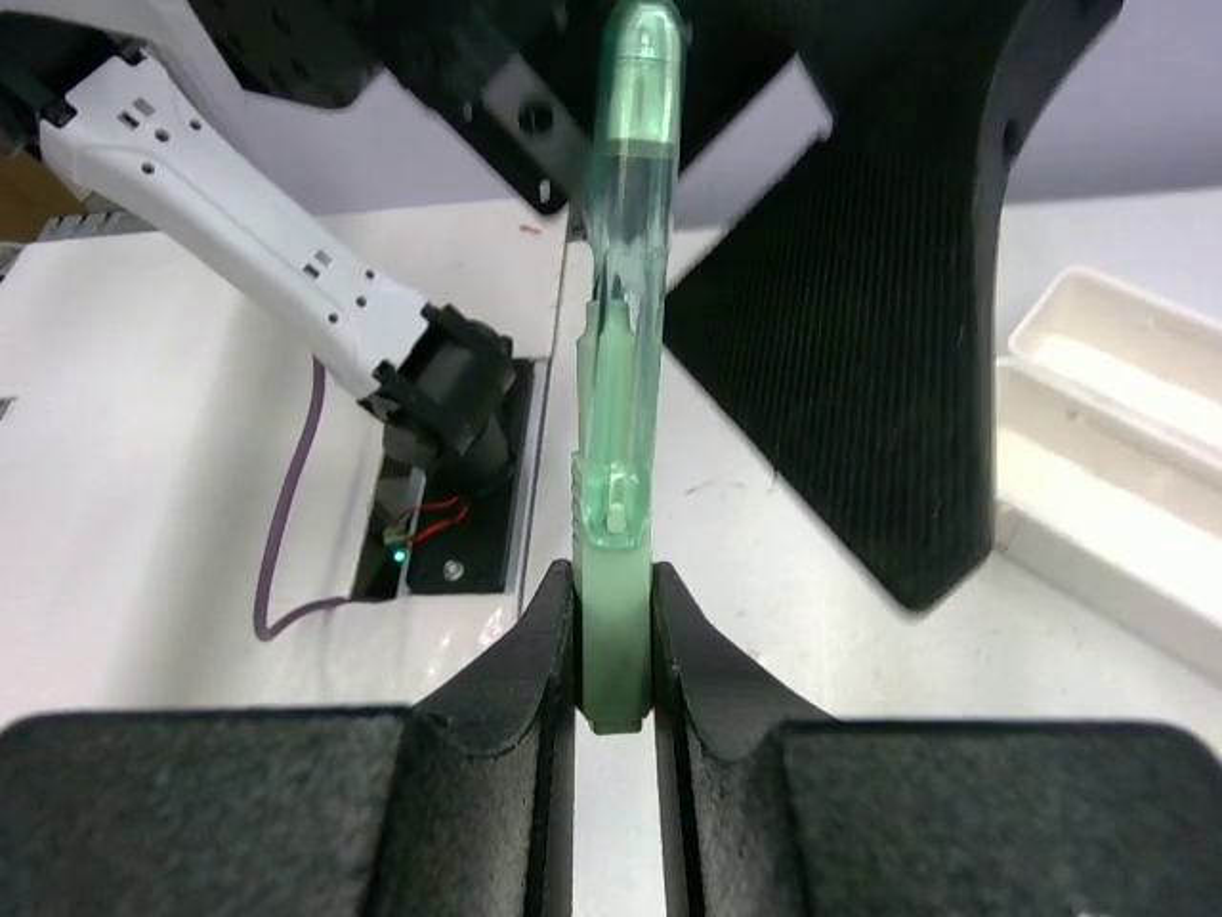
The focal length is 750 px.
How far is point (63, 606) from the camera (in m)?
0.560
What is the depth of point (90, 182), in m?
0.351
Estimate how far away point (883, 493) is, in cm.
8.7
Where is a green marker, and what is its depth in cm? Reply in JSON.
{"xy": [642, 46], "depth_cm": 11.3}
